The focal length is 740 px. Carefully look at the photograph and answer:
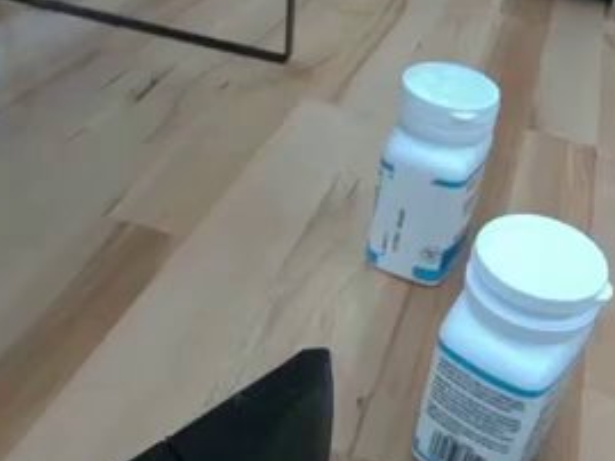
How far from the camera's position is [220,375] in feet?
0.89

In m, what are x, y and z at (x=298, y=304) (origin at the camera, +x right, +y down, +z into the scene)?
(-0.003, 0.030, 0.303)

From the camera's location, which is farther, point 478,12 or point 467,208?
point 478,12

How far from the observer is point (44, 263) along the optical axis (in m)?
0.31

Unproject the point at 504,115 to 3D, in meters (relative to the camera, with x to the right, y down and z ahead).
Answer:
(0.124, -0.072, 0.453)

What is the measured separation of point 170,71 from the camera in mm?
458

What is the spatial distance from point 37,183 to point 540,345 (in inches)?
9.86

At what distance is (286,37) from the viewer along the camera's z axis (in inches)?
19.02

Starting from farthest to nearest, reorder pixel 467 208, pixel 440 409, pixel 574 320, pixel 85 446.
pixel 467 208
pixel 85 446
pixel 440 409
pixel 574 320

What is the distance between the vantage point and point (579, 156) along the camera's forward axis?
418mm

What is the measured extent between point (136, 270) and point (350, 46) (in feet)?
0.87

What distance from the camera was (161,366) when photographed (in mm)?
273

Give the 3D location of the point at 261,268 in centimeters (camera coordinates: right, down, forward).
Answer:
(-1.8, 1.6, 32.0)

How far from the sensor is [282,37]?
514 millimetres

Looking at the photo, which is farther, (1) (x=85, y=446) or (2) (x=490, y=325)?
(1) (x=85, y=446)

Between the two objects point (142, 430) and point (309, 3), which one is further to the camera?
point (309, 3)

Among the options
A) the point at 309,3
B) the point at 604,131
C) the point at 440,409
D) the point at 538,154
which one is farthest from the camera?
the point at 309,3

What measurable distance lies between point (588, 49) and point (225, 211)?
13.93 inches

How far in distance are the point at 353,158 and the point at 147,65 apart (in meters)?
0.15

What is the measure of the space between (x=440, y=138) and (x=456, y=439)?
115 mm

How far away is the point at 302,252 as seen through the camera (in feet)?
1.08

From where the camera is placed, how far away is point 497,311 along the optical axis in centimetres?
19.9

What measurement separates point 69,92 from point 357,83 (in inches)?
6.56
